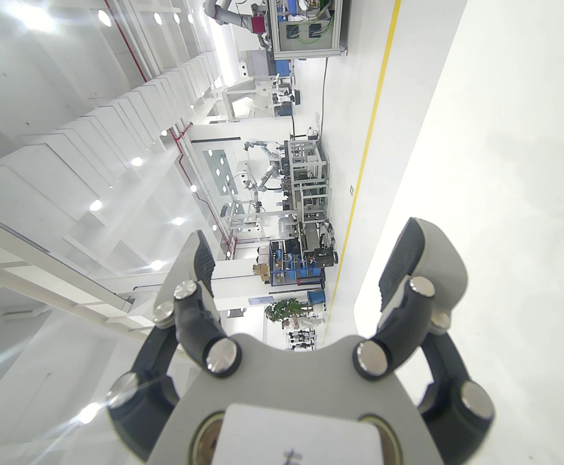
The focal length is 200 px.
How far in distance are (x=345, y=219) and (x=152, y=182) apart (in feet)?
13.626

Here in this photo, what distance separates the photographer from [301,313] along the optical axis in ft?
19.192

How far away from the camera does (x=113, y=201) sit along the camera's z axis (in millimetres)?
3850

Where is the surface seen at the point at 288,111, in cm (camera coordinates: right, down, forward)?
(-30.7, -302.6, 556.6)

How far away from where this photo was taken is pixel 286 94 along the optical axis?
5.262 meters

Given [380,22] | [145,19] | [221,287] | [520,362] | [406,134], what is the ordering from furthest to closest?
[221,287]
[145,19]
[380,22]
[406,134]
[520,362]

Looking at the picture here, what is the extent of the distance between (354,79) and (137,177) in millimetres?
4554

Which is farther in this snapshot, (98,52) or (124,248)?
(124,248)

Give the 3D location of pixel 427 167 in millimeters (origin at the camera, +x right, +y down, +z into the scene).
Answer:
(209, -81, 318)

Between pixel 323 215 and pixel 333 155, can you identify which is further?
pixel 323 215

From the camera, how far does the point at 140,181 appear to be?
417.9cm

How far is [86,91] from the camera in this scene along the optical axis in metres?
3.187

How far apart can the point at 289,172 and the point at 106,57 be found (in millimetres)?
3769

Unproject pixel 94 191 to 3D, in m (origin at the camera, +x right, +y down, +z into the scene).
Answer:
(-3.151, -0.402, 3.030)

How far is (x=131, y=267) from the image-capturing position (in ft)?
14.955

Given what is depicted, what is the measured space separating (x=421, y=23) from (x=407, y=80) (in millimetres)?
301

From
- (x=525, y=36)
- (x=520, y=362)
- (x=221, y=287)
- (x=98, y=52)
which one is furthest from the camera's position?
(x=221, y=287)

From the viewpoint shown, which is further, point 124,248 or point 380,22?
point 124,248

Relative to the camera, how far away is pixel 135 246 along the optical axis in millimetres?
4421

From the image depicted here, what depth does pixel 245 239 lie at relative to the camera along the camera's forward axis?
258.39 inches

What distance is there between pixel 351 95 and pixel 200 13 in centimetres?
553.2

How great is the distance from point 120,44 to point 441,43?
17.597 ft

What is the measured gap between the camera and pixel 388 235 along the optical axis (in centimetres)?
47.4
